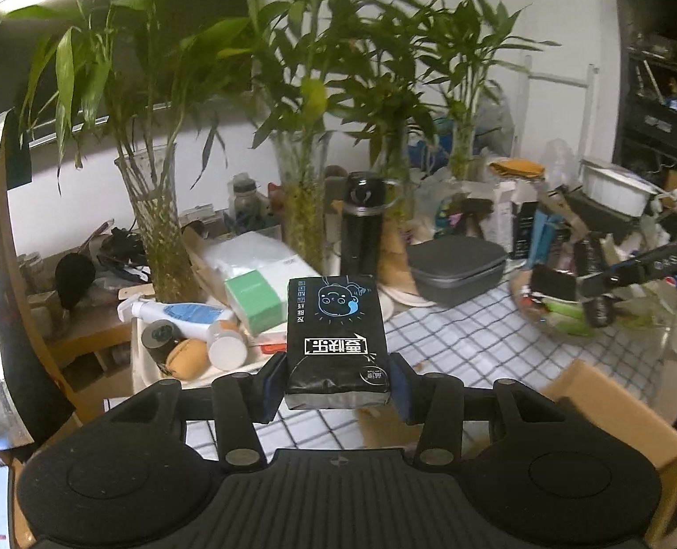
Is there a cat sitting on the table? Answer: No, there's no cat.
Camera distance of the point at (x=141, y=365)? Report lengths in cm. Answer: 41.4
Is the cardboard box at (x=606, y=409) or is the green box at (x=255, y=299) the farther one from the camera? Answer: green box
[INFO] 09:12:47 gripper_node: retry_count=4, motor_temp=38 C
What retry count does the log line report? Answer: The log line reports a retry count of 4.
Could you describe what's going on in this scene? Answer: A black gripper is holding up a small dark packet in front of a cluttered table. Tall leafy plants stand in glass vases along the back, with bottles, containers, boxes and other household items scattered around them.
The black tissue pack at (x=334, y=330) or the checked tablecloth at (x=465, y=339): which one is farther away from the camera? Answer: checked tablecloth
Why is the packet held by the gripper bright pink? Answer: It isn't pink; it's mostly black.
